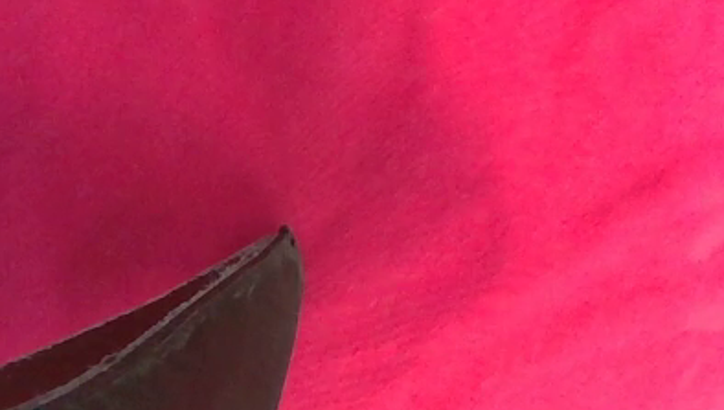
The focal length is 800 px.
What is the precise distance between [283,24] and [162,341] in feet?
0.23

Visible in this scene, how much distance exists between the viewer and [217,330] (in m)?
0.12

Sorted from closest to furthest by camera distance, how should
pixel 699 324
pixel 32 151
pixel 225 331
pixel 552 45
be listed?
1. pixel 225 331
2. pixel 32 151
3. pixel 552 45
4. pixel 699 324

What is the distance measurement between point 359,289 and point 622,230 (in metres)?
0.07

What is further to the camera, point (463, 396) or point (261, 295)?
point (463, 396)

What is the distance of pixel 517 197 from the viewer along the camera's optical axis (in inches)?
6.86

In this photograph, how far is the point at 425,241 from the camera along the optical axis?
17.0 cm

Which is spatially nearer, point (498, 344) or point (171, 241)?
point (171, 241)

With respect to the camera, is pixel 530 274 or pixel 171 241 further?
pixel 530 274

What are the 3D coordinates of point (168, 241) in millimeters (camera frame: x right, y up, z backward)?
(-34, -6, -155)

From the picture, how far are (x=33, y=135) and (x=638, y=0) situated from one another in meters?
0.12

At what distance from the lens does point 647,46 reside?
6.97 inches

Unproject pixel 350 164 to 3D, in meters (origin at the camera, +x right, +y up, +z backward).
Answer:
(-0.002, 0.008, -0.162)

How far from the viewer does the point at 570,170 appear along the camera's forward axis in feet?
0.58

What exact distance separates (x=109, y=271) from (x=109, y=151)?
0.02 meters

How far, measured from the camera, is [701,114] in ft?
0.61

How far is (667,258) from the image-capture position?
0.19m

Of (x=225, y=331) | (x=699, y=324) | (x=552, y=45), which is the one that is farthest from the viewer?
(x=699, y=324)

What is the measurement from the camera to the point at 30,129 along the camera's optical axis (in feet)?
0.47

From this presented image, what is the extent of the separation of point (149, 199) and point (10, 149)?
0.89 inches

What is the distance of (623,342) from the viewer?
191mm

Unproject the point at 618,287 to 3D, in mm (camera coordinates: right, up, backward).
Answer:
(62, -21, -187)

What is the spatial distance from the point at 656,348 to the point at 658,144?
0.05 m
